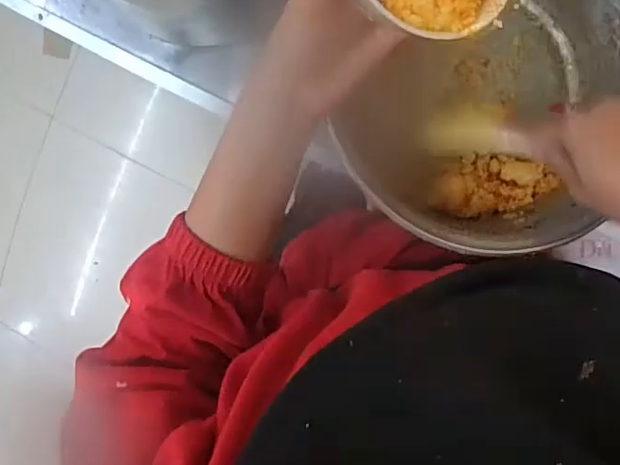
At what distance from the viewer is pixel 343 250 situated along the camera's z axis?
43.0cm

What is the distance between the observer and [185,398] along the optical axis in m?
0.319

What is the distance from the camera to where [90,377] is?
334 mm

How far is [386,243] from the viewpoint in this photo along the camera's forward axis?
16.37 inches

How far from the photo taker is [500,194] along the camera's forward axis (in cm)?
44.6

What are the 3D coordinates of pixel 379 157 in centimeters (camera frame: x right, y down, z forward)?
(5.2, -5.7, 42.9)

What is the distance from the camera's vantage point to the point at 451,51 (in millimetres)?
458

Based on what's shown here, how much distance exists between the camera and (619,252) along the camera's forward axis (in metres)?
0.459

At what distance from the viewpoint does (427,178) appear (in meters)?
0.431

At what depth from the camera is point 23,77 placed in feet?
4.086
